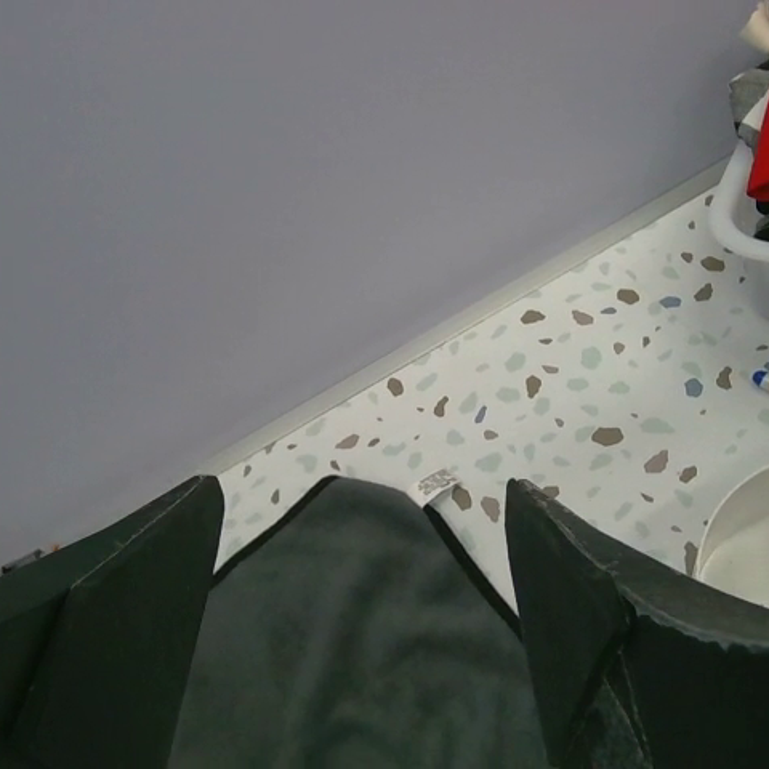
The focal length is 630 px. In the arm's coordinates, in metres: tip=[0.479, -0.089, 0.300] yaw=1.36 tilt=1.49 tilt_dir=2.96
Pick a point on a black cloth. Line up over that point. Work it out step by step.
Black cloth: pixel (338, 641)
Going straight down, the gripper lands at: (533, 704)
Gap right in the picture: about -0.123 m
Gap up in the picture: about 0.045 m
Picture right, in the arm's axes = (cos(yaw), sin(yaw)) = (cos(1.36), sin(1.36)) = (0.209, 0.978)
Picture up, in the arm's axes = (-sin(yaw), cos(yaw)) = (-0.978, 0.209)
Move = gap right * picture right + gap up * picture up = -0.123 * (0.209, 0.978) + 0.045 * (-0.978, 0.209) = (-0.070, -0.111) m
Goal = tip + move = (0.479, -0.089) + (-0.070, -0.111) = (0.409, -0.200) m
Distance to move = sqrt((-0.070)^2 + (-0.111)^2) = 0.131 m
Lined up before the move (within 0.02 m)? 0.131 >= 0.02, so no
